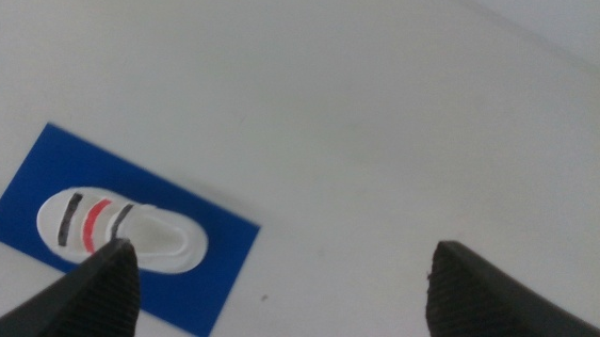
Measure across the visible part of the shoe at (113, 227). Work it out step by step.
Actual size ≈ 13.6 cm
Edge pixels: (38, 219), (207, 239)
Size in pixels = sqrt((207 - 38)^2 + (239 - 219)^2) = 170 px
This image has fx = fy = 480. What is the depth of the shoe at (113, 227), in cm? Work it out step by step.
Depth = focal length * actual size / size in pixels = 480 * 13.6 / 170 = 38.4 cm
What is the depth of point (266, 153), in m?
0.442
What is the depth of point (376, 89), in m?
0.474
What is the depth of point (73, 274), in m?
0.095
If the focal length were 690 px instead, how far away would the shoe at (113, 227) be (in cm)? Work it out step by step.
Depth = focal length * actual size / size in pixels = 690 * 13.6 / 170 = 55.2 cm
